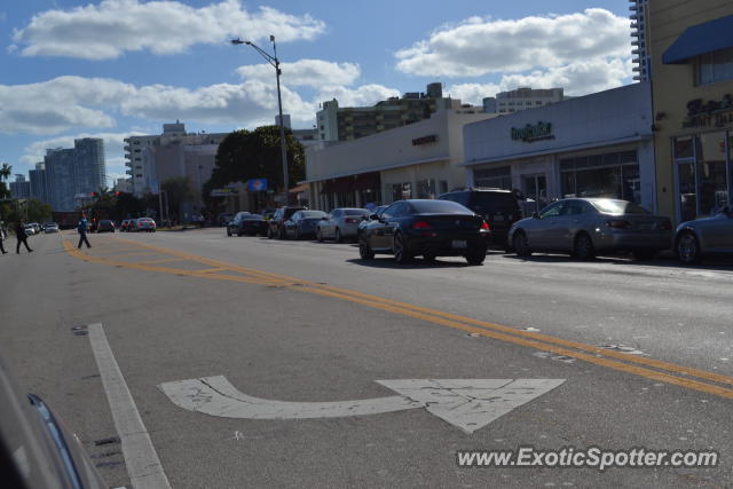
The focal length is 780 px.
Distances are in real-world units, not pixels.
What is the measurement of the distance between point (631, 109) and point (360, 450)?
24052mm

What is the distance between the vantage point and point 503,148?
34.3 metres

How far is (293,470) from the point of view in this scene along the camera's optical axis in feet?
13.1

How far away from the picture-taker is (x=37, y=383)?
21.2 feet

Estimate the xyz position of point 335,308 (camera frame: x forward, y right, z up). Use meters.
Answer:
(9.99, -0.40, -0.82)

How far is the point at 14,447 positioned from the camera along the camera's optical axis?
1301mm

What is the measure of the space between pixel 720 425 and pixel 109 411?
3.89 metres

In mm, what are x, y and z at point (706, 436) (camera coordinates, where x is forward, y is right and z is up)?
(4125, 1800, -1020)

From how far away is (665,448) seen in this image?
13.1 feet

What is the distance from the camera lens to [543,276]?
13.5 metres

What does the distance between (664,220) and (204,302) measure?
36.4ft

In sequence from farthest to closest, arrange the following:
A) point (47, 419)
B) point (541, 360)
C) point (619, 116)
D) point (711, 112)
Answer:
1. point (619, 116)
2. point (711, 112)
3. point (541, 360)
4. point (47, 419)

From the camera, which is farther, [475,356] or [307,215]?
[307,215]

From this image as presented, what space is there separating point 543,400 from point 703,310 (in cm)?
446

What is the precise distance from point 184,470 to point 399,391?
1789 mm

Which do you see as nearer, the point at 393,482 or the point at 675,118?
the point at 393,482

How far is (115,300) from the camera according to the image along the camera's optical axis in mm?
12539

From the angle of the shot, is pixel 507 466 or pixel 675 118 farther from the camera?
pixel 675 118

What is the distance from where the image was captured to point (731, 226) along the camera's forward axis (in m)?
14.9

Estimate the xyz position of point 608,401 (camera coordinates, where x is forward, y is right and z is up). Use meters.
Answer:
(4.95, 1.54, -1.00)

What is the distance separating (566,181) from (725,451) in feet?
90.4

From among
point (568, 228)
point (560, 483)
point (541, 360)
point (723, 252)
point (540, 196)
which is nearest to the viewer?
point (560, 483)

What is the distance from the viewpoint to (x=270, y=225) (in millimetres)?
40188
